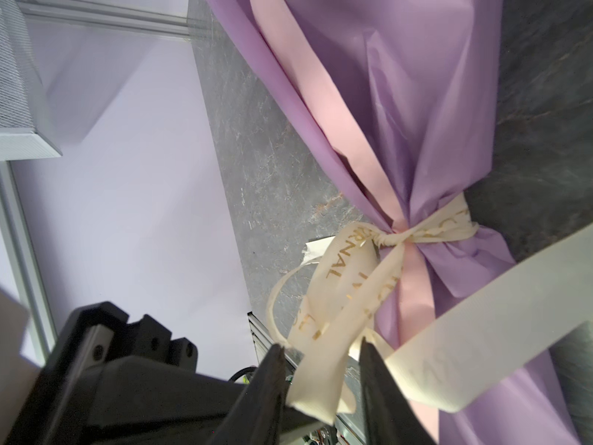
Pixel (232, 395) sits 10 cm from the camera.
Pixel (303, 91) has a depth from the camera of 14 cm.
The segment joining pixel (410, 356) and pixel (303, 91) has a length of 14 cm.
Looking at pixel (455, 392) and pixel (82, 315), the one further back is pixel (82, 315).
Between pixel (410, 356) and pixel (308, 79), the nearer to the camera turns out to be pixel (410, 356).
